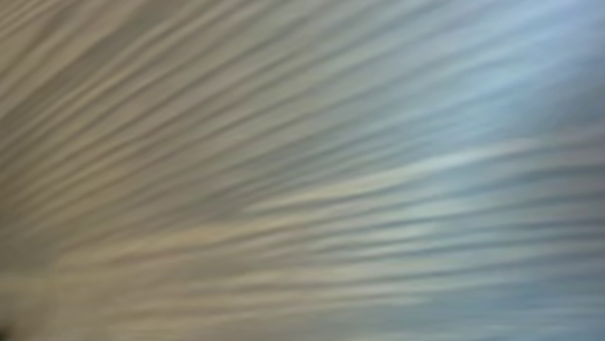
Of pixel [113, 78] and pixel [430, 84], the one with the larger depth is pixel [113, 78].
Measured from the camera, pixel [158, 293] sits behind pixel [502, 304] by 2.5 inches.
The distance separating pixel [541, 57] and pixel [430, 84] is roughly 1.4 inches.
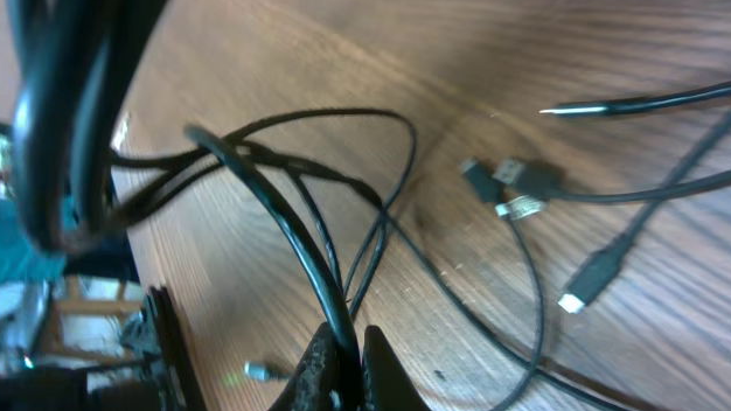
Of pixel [265, 60] and pixel [700, 37], the one with the larger depth is pixel [265, 60].
Measured from the camera, pixel [51, 397] sits behind pixel [709, 158] by 5.4 inches.
The distance separating pixel [162, 243] and pixel [700, 37] is roughly 21.8 inches.
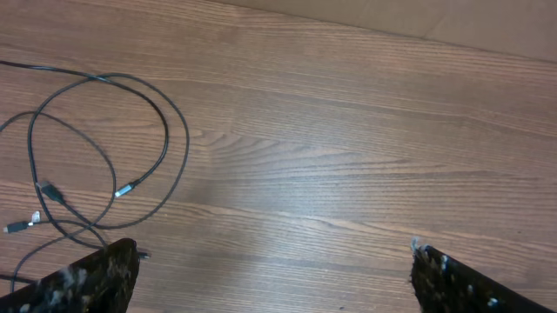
Of pixel [297, 297] and pixel [472, 184], the one with the larger depth is pixel [472, 184].
The distance separating pixel [112, 150] and pixel [37, 179] is roughly 4.6 inches.
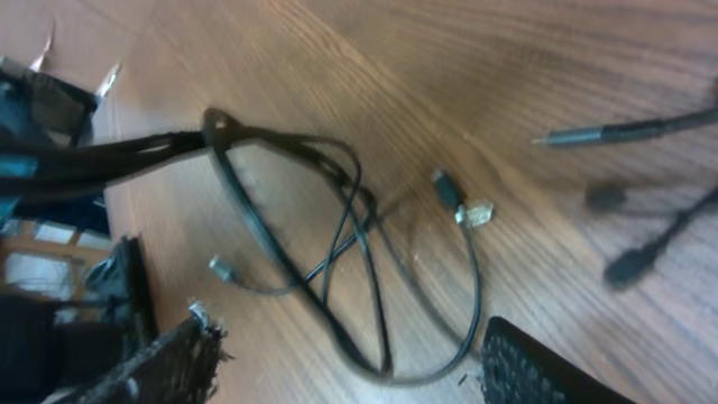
Of pixel [46, 328] and pixel [419, 351], the one with the larger depth is pixel [46, 328].
The distance separating pixel [687, 73] and pixel [365, 175] is roughly 7.8 inches.
